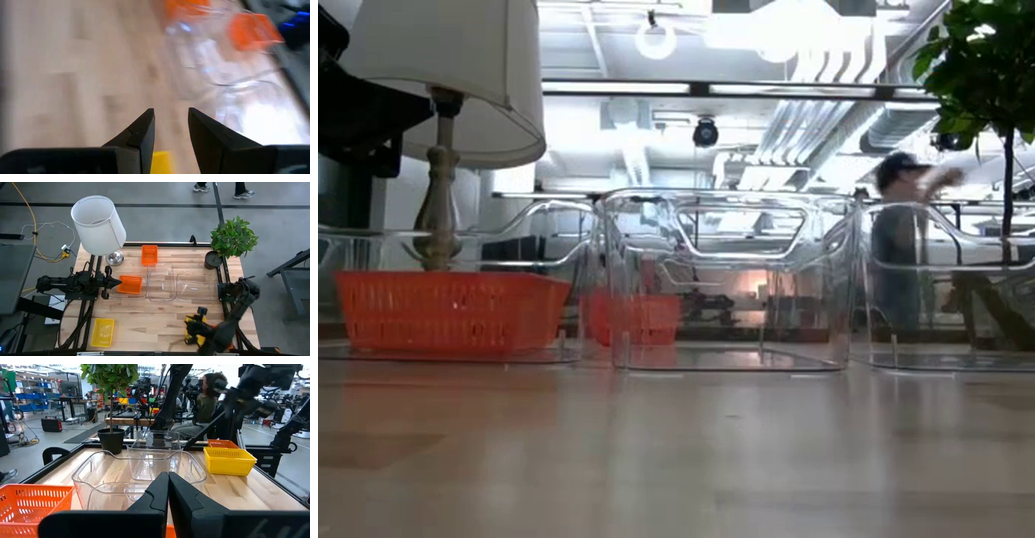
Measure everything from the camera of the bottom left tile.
1. Fingertips: closer than 19 cm to the binned basket at pixel (34, 504)?
no
